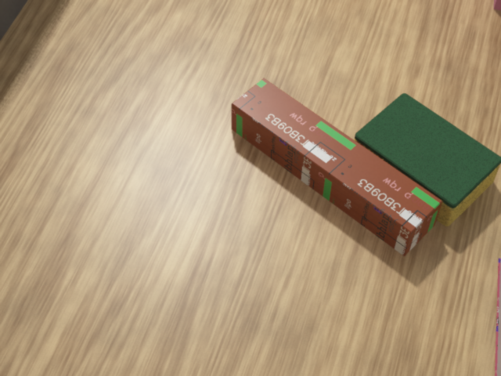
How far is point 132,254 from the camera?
0.748 meters

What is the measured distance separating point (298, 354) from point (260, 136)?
0.203 m

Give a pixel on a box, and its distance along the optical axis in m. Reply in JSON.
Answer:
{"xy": [336, 166], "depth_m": 0.758}

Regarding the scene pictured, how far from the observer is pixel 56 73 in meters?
0.867

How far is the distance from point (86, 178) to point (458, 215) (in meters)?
0.324

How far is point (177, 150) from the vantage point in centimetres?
81.3

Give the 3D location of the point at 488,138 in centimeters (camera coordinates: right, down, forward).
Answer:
(21.8, -4.6, 82.5)

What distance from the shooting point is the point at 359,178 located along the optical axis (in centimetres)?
75.0

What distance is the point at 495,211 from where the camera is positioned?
77.8 centimetres

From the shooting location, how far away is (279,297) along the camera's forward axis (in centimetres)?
72.6

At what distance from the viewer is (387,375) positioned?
0.687 meters

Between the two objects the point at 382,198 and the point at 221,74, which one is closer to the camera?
the point at 382,198

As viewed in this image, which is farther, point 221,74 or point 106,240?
point 221,74

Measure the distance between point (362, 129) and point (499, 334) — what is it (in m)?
0.209

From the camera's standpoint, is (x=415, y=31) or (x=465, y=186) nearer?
(x=465, y=186)

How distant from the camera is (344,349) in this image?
2.295ft

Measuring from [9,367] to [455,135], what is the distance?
41.7 centimetres

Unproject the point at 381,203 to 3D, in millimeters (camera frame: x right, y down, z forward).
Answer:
(107, 12, 736)
